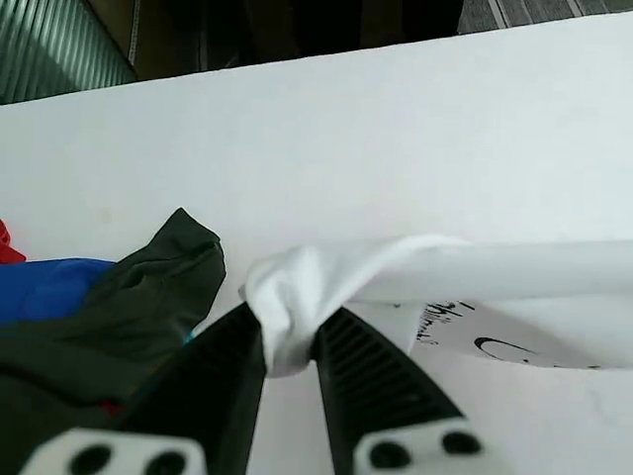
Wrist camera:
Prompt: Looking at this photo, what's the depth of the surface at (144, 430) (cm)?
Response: 7.9

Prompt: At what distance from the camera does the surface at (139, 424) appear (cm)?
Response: 8.0

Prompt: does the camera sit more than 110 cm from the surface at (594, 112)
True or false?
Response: False

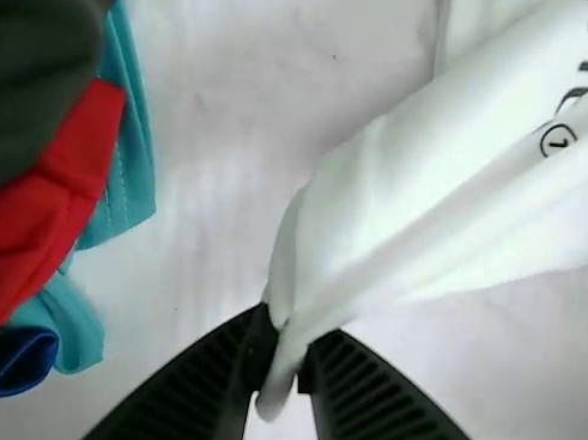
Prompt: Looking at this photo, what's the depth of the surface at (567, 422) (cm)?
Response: 20.6

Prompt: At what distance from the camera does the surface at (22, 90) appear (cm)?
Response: 13.6

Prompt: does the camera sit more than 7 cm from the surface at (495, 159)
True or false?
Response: True

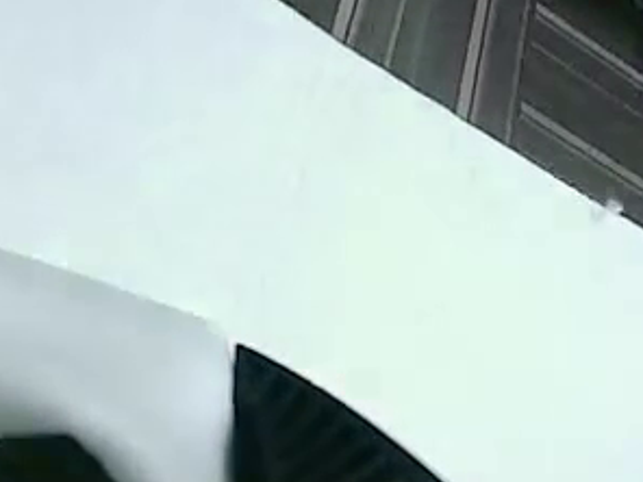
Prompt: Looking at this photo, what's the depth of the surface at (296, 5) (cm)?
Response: 145.6

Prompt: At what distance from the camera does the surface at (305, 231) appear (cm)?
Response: 35.9

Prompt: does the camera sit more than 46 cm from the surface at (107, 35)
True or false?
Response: False

